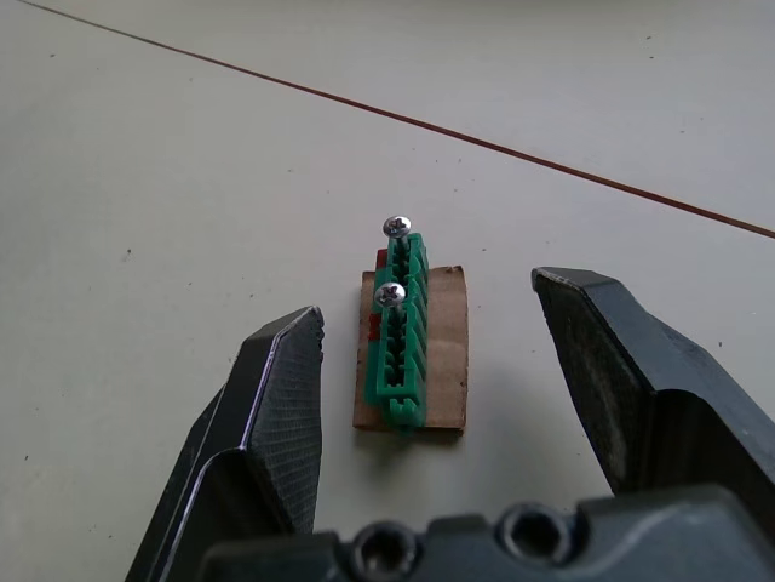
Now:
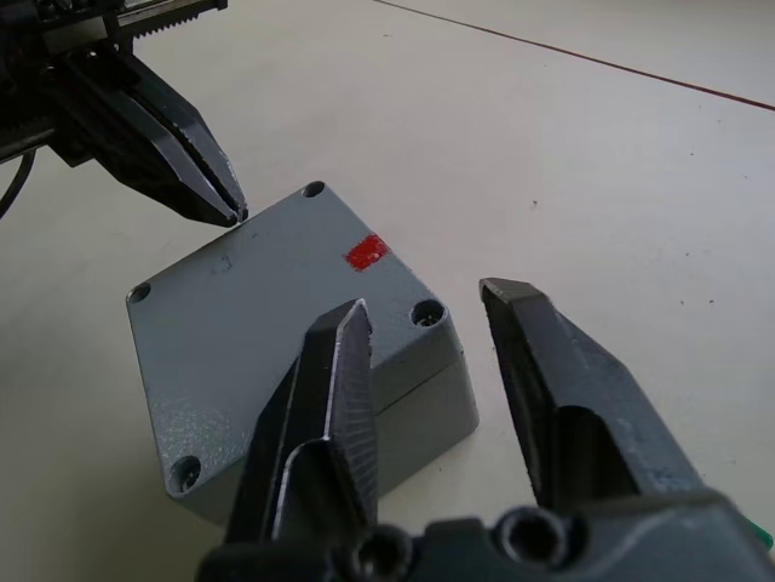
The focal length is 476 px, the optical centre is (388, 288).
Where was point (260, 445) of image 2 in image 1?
on the gripper
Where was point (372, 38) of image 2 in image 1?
out of view
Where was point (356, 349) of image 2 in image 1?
on the gripper
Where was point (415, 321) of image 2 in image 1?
moved
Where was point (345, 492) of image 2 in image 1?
on the gripper
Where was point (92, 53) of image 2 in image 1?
out of view
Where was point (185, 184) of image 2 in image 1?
out of view
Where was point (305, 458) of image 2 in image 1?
on the gripper
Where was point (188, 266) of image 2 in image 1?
out of view
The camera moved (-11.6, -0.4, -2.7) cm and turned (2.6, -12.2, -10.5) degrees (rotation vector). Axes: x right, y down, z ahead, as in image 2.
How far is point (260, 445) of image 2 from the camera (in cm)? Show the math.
In image 1: it moves with the camera, so can't triangulate
Depth ≈ 6.6 cm
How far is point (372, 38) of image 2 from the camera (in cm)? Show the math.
In image 1: out of view, so can't triangulate
Depth ≈ 31.8 cm
